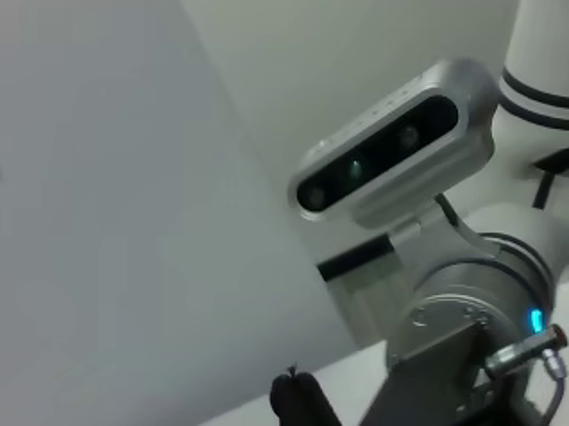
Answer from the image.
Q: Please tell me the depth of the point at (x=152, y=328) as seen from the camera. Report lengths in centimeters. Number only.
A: 90.2
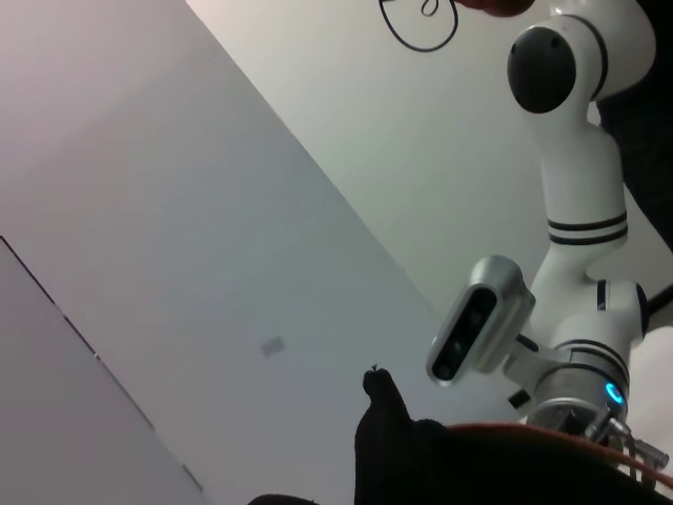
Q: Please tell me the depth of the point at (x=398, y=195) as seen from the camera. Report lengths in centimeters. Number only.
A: 241.6
